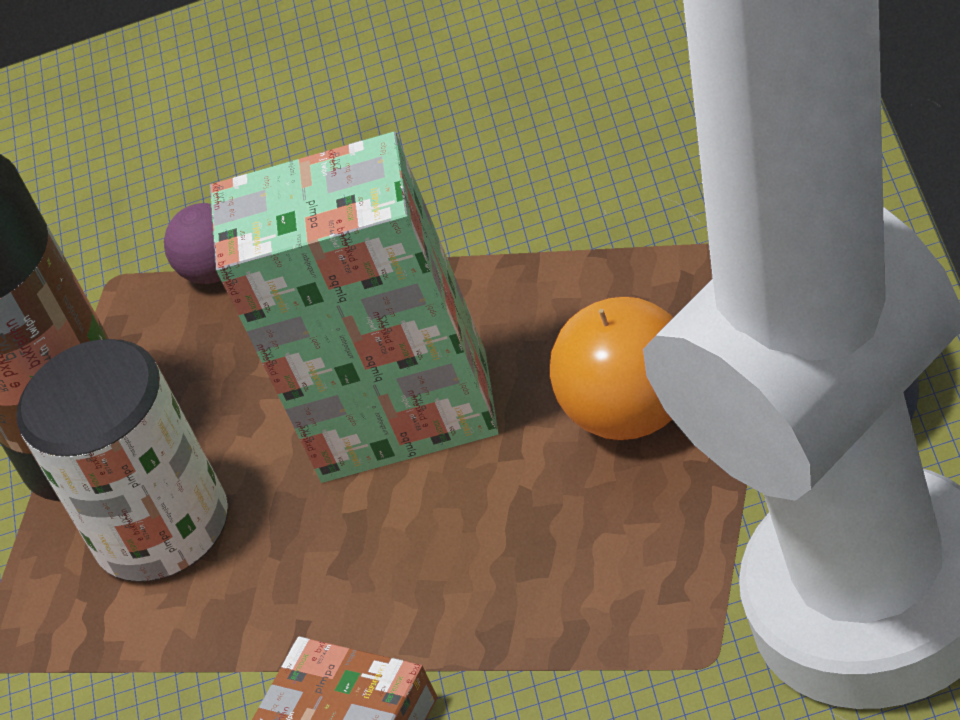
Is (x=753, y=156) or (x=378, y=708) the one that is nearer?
(x=753, y=156)

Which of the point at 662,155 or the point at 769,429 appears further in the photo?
the point at 662,155

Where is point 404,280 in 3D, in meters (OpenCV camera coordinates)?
(-0.036, -0.038, 1.421)

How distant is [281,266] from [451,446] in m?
0.157

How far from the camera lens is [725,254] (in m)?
1.154

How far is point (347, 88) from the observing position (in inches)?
67.62

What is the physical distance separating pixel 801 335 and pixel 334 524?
390mm

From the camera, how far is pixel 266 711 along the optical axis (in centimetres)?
139.3

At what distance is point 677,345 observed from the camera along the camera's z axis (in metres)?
1.207

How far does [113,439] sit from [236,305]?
8.8 centimetres

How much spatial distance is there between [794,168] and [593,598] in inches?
15.21

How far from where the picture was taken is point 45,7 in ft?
9.614

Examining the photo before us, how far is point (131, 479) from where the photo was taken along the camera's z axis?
4.745 ft

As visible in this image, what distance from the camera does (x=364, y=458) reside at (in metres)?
1.508

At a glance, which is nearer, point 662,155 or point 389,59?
point 662,155

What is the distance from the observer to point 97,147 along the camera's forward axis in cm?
174.4

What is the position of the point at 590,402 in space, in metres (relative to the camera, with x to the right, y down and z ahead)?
(0.054, 0.021, 1.442)
